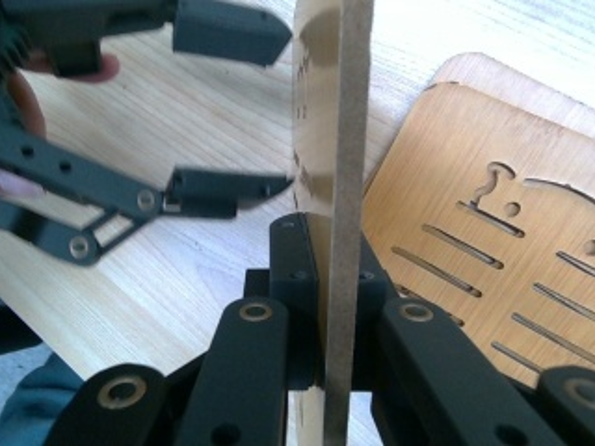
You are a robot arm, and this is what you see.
Please report the distance between the lens and the spot at (441,157). (in cm) 17.1 cm
Please tell me the depth of the spot at (305,426) as seen from the camera. (in cm) 9.2 cm
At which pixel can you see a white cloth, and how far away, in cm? There isn't a white cloth in this view.
Find a thin wooden panel. Give the pixel, then the depth in cm. (339,140), 6.2 cm
